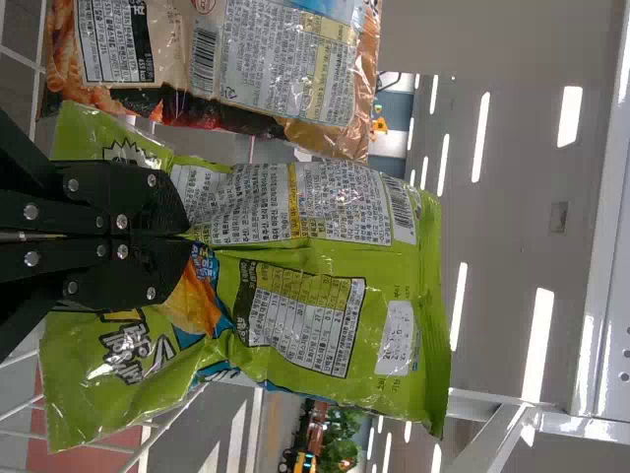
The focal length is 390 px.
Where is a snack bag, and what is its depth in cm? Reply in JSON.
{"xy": [283, 69], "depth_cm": 24.0}
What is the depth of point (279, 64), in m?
0.238
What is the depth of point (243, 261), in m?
0.147
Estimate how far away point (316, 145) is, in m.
0.262
